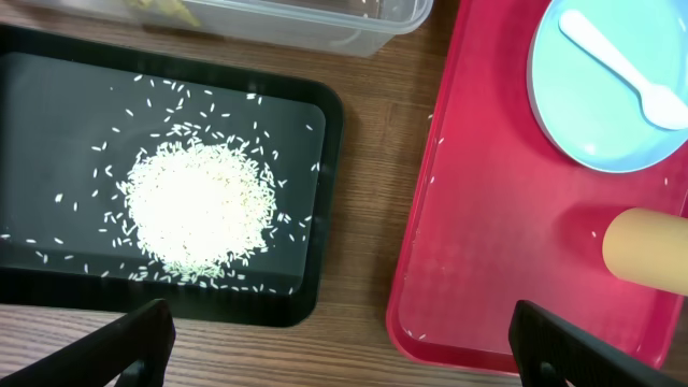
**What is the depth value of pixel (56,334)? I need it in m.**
Roughly 0.283 m from the viewpoint.

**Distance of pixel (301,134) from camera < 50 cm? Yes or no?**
yes

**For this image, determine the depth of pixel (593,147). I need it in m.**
That's 0.326 m.

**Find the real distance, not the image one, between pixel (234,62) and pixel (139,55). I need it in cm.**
roughly 6.7 cm

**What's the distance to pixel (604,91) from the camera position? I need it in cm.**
Approximately 32.4 cm.

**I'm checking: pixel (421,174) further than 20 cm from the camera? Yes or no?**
yes

